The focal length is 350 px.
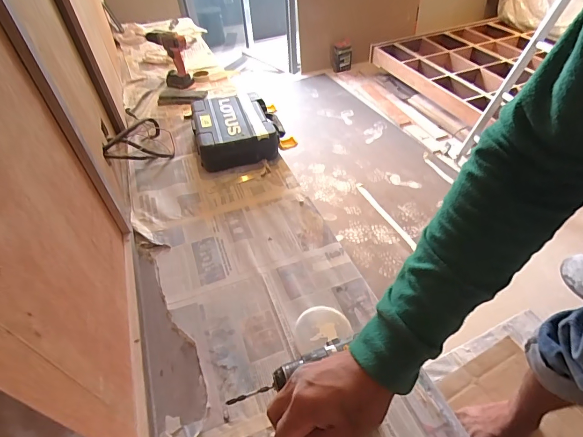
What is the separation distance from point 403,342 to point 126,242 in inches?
29.64

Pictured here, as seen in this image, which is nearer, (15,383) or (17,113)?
(15,383)

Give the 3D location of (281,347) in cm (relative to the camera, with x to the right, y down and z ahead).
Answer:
(-1.9, 26.2, 71.2)

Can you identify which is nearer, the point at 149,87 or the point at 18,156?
the point at 18,156

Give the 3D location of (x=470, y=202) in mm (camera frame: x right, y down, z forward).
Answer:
(157, -14, 307)

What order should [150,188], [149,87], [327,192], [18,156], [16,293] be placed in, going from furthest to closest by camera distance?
[327,192] → [149,87] → [150,188] → [18,156] → [16,293]

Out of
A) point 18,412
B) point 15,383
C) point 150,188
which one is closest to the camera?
point 18,412

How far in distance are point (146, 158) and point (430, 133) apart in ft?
6.516

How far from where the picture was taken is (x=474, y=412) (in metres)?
0.834

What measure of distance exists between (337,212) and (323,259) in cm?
122.0

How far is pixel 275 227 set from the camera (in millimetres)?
948

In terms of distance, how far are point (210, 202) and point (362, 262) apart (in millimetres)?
1000

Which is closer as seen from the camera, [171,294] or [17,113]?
[17,113]

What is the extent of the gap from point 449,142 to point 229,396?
2186 millimetres

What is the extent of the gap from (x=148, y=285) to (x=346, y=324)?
1.537ft

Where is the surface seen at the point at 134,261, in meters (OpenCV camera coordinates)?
(-0.384, 0.106, 0.858)

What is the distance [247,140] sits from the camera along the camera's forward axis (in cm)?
108.3

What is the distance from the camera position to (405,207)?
2037 millimetres

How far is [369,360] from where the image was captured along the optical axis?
0.326m

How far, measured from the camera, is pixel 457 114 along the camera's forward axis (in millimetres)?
2327

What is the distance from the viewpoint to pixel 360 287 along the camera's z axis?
802 millimetres

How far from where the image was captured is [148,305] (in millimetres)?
796

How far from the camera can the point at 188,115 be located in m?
1.378
